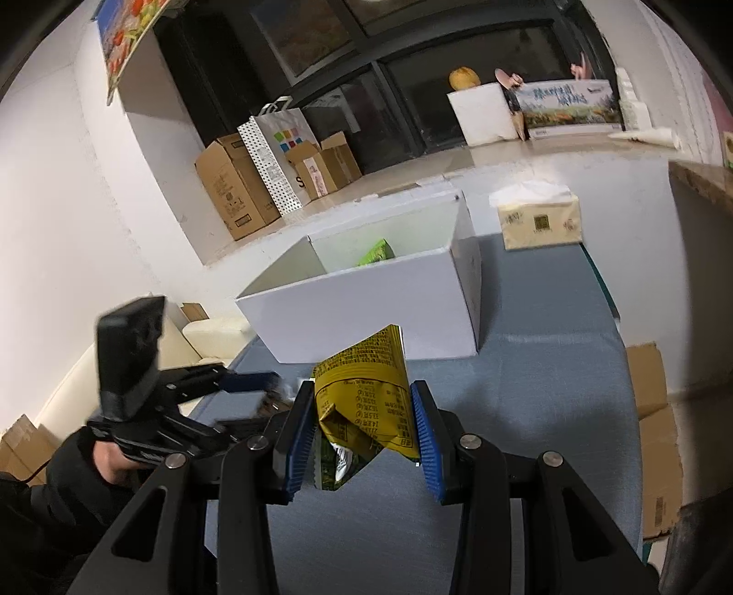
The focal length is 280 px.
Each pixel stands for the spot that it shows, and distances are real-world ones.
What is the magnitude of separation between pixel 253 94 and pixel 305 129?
436 millimetres

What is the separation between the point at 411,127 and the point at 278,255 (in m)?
0.669

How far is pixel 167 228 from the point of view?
902mm

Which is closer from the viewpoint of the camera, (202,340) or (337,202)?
(337,202)

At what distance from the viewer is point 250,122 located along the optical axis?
74.8 centimetres

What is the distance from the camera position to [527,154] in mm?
384

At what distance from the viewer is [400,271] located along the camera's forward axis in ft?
0.762

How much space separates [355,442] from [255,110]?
4.856ft

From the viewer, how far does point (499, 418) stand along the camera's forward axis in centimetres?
19.9

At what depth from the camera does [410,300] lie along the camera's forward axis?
0.249 metres

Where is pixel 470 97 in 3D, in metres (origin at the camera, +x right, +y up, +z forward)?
(0.305, 0.611, 0.565)

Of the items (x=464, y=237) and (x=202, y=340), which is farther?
(x=202, y=340)

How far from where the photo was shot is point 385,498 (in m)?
0.184

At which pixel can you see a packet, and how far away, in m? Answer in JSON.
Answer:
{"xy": [377, 252], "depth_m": 0.425}

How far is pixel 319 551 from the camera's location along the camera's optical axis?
0.161 meters

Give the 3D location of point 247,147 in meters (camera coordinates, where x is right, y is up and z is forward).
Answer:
(-0.407, 0.604, 0.817)

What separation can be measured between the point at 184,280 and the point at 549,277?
1.313m
